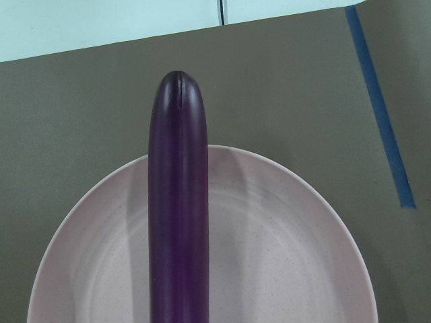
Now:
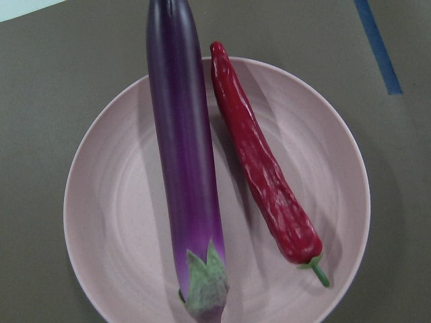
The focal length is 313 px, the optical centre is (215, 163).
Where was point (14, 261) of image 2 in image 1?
out of view
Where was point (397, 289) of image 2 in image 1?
out of view
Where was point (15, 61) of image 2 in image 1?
[4, 109]
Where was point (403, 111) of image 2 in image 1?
[416, 228]
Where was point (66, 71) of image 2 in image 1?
[58, 129]
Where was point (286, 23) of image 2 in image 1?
[298, 112]
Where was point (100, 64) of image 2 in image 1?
[95, 126]
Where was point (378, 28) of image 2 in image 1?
[393, 133]
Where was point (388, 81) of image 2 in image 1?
[401, 193]
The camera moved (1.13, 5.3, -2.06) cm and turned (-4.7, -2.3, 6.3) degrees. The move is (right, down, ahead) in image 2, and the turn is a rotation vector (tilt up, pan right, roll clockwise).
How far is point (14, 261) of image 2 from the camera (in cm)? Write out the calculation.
In image 1: out of view, so can't triangulate
Depth ≈ 28.2 cm
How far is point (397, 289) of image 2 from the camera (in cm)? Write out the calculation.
In image 1: out of view, so can't triangulate
Depth ≈ 21.8 cm
